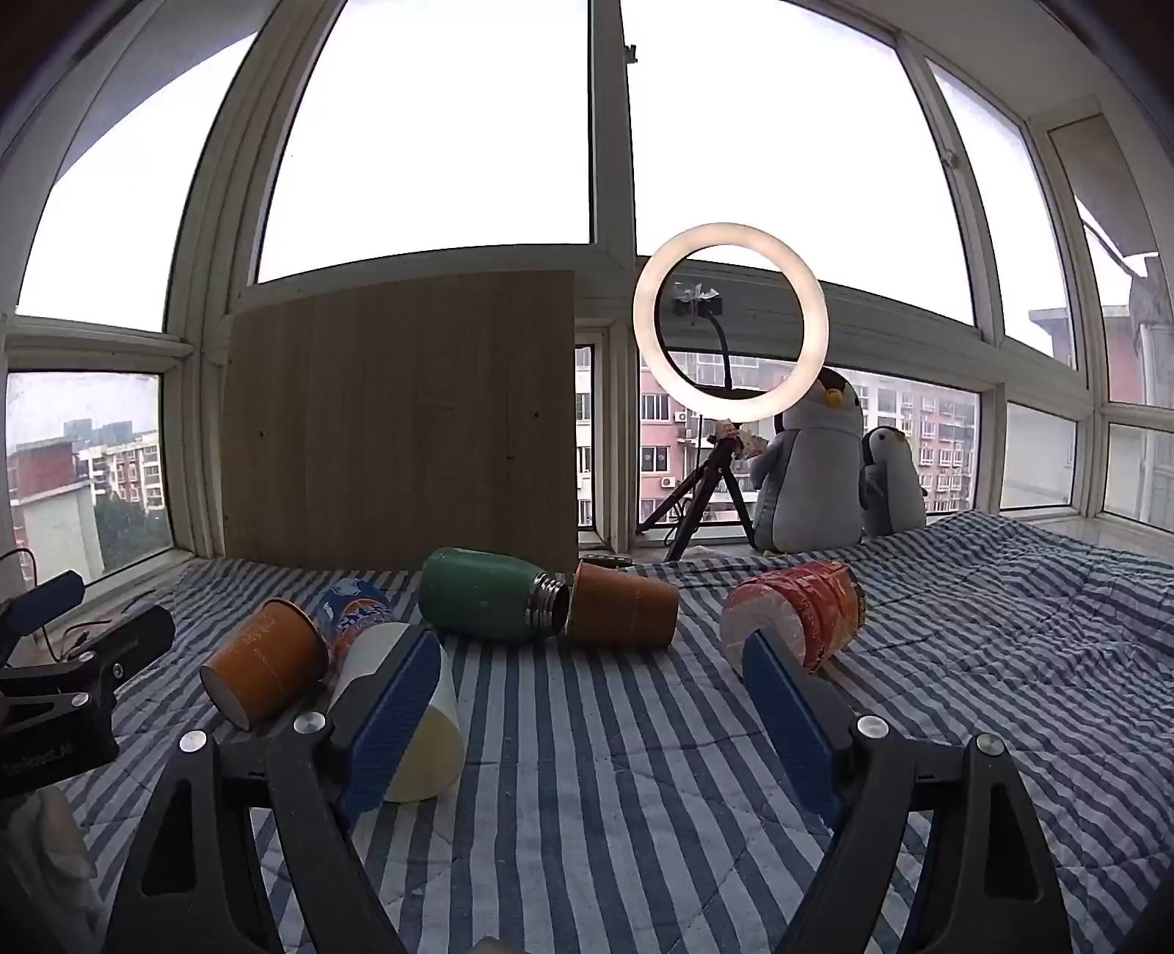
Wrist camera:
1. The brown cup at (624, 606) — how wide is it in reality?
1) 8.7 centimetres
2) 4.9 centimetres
1
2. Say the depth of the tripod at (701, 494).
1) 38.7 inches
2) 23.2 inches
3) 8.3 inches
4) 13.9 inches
2
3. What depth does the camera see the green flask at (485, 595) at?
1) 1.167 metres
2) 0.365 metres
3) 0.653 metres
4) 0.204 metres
2
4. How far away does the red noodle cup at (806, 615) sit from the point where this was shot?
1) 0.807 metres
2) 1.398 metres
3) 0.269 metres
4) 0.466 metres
3
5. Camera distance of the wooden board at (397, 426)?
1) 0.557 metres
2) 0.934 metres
1
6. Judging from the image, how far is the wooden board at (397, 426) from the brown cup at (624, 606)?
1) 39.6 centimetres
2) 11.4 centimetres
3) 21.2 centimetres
1
